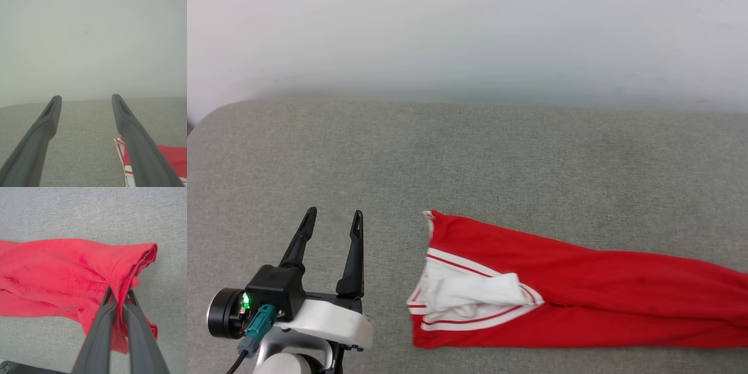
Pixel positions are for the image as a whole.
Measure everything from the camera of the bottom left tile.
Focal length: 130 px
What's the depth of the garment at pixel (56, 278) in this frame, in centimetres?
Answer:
21.5 centimetres.
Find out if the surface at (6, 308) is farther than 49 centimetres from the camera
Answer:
No.
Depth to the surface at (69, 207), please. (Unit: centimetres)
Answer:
24.0 centimetres.
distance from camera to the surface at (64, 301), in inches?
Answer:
8.1 inches.
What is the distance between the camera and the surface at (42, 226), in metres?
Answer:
0.257 metres.
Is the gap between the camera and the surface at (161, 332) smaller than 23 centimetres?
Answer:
Yes.
